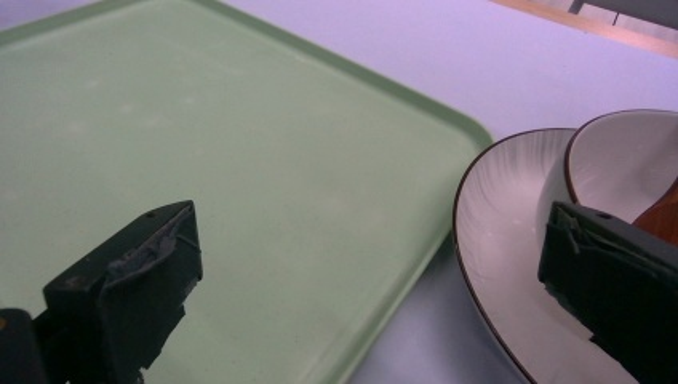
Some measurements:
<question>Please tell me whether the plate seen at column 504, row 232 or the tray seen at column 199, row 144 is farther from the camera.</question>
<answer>The tray</answer>
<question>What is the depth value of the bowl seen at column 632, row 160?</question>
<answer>164 millimeters</answer>
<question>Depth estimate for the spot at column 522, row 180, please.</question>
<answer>208 millimeters</answer>
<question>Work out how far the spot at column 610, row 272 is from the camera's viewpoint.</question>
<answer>70 millimeters</answer>
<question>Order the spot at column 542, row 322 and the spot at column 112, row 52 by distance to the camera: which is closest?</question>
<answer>The spot at column 542, row 322</answer>
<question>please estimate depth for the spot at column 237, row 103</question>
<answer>255 millimeters</answer>
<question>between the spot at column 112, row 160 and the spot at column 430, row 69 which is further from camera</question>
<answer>The spot at column 430, row 69</answer>
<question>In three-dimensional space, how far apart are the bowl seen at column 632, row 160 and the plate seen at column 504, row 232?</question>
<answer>67 millimeters</answer>
